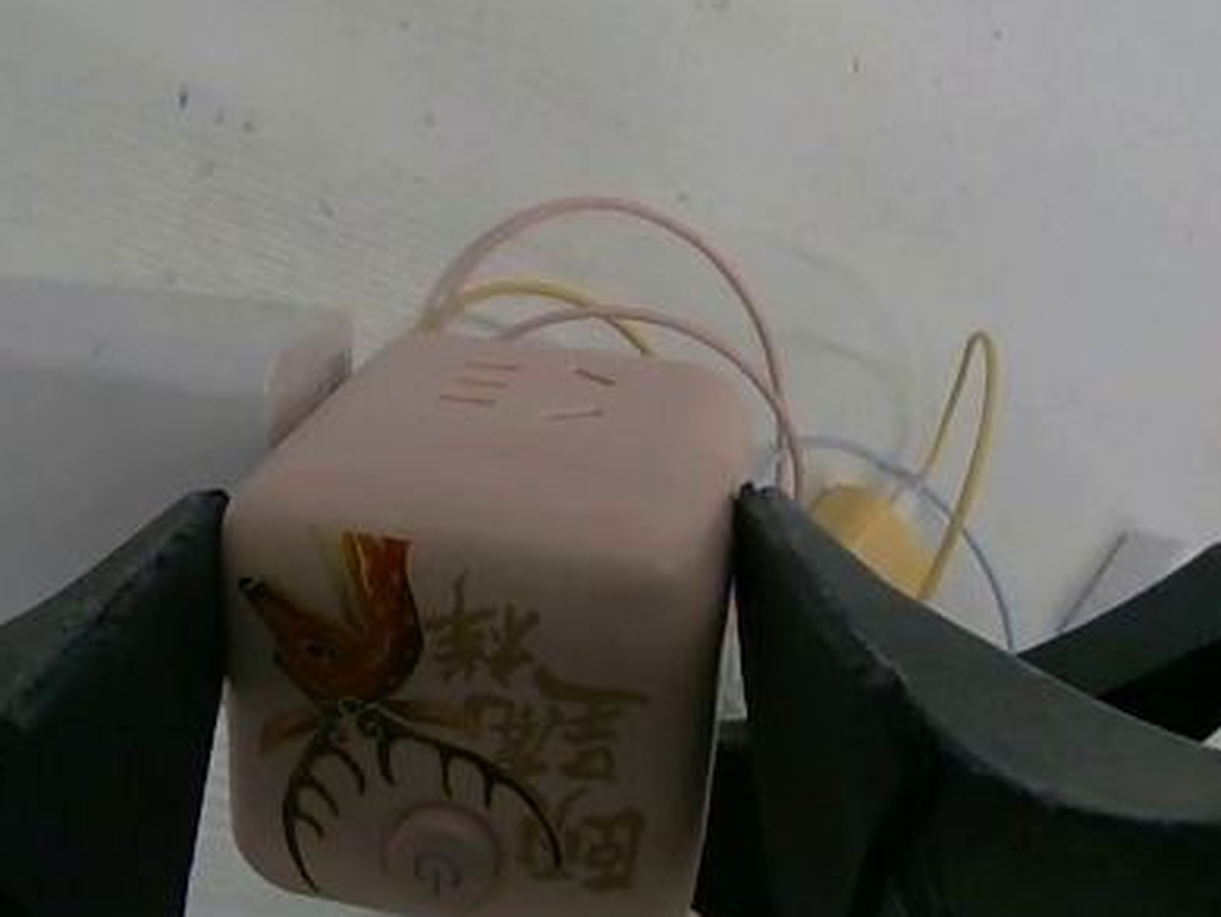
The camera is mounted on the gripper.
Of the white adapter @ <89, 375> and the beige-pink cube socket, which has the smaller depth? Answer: The beige-pink cube socket.
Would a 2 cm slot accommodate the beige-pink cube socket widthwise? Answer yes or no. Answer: No.
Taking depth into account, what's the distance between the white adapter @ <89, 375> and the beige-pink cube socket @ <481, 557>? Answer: 7.9 cm.
